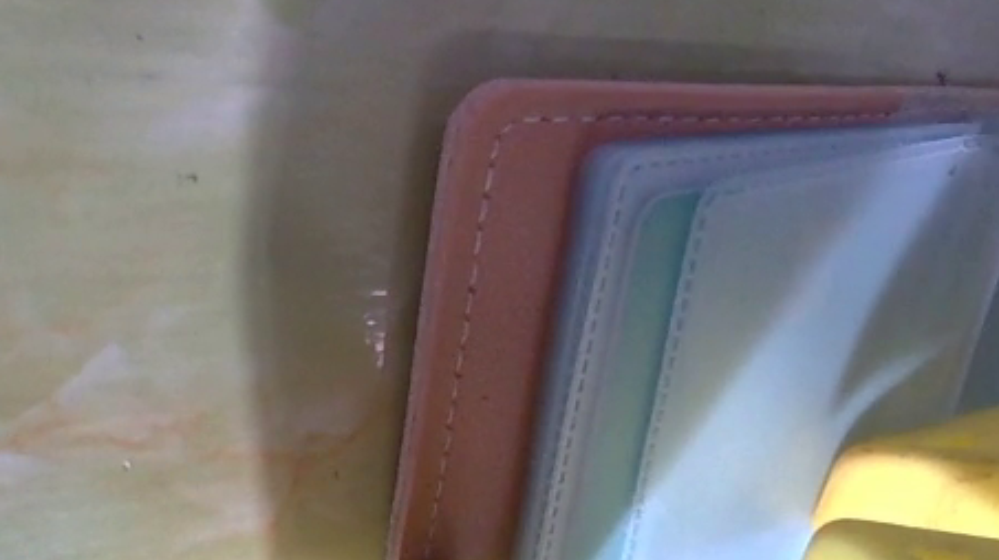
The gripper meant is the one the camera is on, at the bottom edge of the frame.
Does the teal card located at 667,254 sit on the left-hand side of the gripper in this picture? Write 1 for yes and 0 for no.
0
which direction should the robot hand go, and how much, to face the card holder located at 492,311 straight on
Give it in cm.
right 0.4 cm, then up 3.1 cm
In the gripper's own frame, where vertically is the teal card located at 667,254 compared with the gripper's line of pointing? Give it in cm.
up 3.3 cm
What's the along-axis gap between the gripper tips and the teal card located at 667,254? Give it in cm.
0.9 cm
